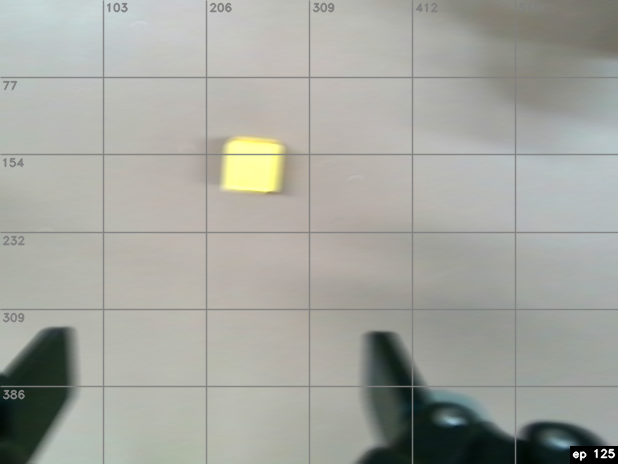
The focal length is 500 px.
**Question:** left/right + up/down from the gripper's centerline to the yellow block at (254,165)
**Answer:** right by 1.1 cm, up by 1.5 cm

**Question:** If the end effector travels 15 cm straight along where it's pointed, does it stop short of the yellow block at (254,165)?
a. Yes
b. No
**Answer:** a. Yes

